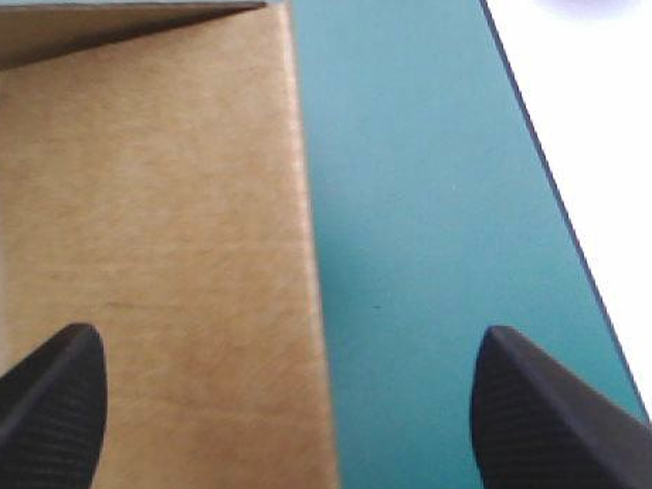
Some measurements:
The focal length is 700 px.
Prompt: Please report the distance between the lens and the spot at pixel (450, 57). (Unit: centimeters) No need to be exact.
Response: 22 centimeters

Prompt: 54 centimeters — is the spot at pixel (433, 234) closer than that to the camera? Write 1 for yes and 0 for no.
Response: 1

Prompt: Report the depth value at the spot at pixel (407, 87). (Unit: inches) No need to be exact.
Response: 9 inches

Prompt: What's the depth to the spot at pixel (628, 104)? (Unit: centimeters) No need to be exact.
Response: 35 centimeters

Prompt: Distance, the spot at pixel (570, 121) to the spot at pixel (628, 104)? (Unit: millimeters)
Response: 30 millimeters

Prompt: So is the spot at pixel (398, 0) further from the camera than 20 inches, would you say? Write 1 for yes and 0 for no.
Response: 0

